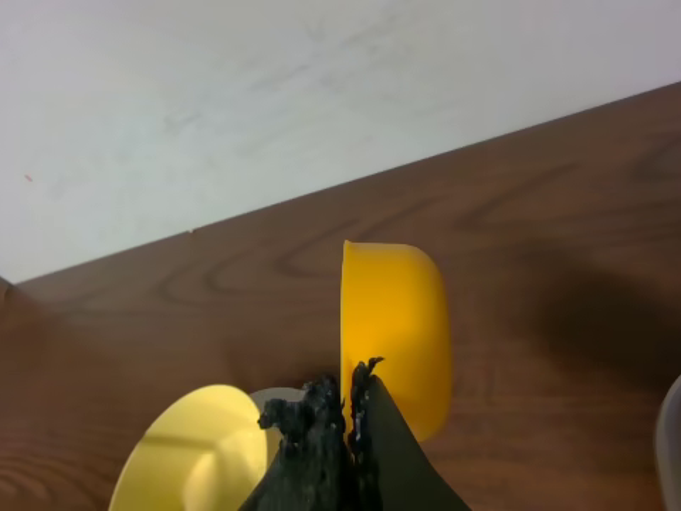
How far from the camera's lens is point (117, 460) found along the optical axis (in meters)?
0.42

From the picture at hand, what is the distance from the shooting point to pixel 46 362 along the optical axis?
619 millimetres

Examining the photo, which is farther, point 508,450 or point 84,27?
point 84,27

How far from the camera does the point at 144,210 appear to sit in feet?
2.09

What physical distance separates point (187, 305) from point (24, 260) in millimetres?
481

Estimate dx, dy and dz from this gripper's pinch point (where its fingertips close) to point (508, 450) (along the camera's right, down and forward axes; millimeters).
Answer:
(98, 77, 169)

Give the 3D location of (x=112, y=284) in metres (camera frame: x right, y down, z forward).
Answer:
(-0.334, 0.043, 0.668)

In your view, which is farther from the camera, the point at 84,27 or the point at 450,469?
the point at 84,27

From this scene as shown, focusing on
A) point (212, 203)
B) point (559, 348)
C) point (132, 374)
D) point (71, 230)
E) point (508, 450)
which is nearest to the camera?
point (508, 450)

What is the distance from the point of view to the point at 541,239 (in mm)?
347

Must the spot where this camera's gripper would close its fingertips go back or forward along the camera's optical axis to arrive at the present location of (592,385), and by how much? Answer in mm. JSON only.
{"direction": "forward", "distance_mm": 170}

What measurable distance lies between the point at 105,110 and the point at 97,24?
0.329 ft

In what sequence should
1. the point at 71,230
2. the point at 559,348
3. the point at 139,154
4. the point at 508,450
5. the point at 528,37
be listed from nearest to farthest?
the point at 508,450
the point at 559,348
the point at 528,37
the point at 139,154
the point at 71,230

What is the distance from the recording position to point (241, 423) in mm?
299

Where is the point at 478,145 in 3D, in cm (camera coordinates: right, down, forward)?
(13.6, -10.8, 45.3)

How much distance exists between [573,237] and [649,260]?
5.1 centimetres

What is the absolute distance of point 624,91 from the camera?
0.39 meters

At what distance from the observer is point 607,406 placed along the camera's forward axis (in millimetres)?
253

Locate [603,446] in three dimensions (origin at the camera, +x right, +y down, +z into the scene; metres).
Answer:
(0.138, 0.100, 0.243)

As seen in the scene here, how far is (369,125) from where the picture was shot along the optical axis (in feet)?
1.53

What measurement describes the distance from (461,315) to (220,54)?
32.9cm

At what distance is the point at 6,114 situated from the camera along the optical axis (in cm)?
55.1

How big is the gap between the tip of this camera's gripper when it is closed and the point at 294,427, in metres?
0.02

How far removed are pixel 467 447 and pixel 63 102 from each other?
54.9 cm

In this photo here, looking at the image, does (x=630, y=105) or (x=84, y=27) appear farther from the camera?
(x=84, y=27)

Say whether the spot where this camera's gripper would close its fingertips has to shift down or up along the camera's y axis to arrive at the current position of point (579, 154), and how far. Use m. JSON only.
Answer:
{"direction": "up", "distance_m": 0.118}

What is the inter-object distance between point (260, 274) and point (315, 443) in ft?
1.42
